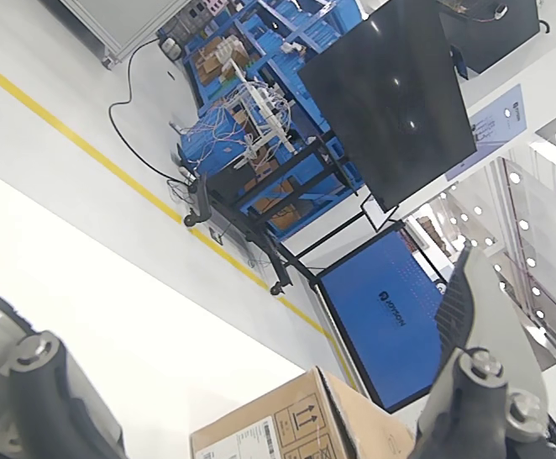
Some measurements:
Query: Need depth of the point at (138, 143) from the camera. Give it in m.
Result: 2.519 meters.
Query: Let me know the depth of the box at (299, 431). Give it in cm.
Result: 32.5 centimeters.
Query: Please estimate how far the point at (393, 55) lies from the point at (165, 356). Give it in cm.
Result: 224.0 centimeters.
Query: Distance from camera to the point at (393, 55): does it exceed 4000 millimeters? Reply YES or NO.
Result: NO.
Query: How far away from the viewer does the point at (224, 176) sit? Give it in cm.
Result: 273.7 centimeters.
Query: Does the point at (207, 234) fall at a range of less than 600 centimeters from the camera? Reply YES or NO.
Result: YES.
